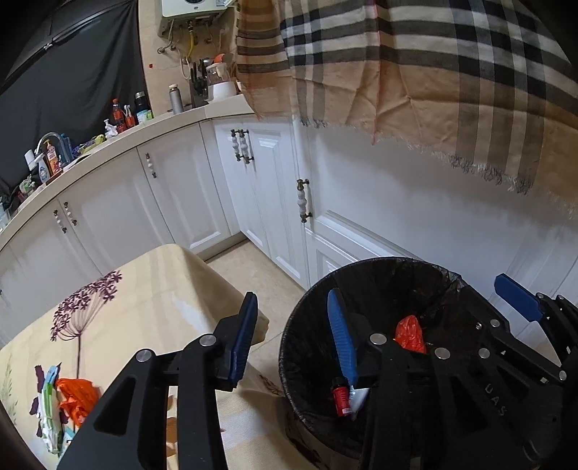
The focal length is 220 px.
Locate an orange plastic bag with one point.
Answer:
(410, 334)

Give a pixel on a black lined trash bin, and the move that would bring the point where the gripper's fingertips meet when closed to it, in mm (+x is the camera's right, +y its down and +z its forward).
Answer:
(307, 318), offset (20, 64, 146)

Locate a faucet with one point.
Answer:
[59, 140]

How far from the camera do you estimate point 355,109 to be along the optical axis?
247 millimetres

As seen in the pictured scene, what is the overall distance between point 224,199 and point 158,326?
979mm

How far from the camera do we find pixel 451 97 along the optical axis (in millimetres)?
147

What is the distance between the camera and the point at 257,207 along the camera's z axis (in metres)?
0.857

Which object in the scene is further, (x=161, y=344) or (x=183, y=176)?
(x=183, y=176)

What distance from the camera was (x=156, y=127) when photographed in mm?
693

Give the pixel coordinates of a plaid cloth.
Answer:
(415, 62)

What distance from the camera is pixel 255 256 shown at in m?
1.186

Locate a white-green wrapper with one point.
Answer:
(49, 409)

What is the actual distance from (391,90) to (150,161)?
0.927 metres

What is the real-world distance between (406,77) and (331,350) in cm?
38.5

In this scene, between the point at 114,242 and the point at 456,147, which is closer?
the point at 456,147

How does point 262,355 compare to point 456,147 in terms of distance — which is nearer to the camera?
point 456,147

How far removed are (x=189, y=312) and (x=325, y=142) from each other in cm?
38.6

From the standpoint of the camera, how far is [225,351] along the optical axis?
0.244 ft

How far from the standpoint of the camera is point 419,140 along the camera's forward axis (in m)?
0.206

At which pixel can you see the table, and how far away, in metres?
[145, 289], 0.211 metres

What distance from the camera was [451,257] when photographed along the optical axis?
0.956ft

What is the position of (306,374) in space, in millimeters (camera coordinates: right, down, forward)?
(19, 173, 256)

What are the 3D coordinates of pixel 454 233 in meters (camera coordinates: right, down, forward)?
(0.249, -0.014, 0.272)
